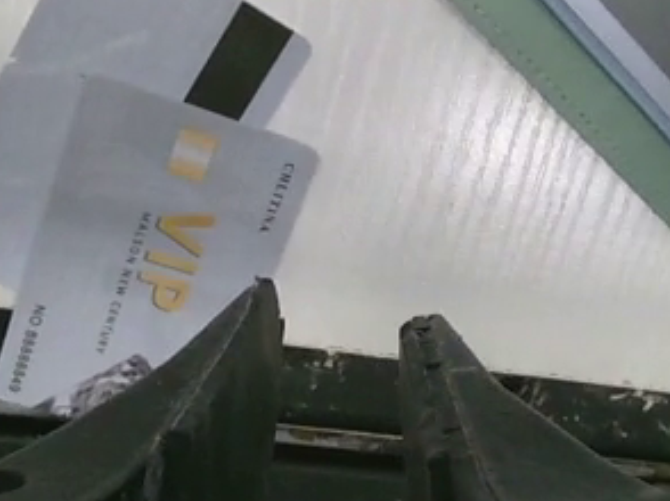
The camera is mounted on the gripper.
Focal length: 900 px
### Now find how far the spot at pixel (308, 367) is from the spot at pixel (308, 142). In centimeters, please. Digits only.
6

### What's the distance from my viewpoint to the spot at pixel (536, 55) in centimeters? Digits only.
19

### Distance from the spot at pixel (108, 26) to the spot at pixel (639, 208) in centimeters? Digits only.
13

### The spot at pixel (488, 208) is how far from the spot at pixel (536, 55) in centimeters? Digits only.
4

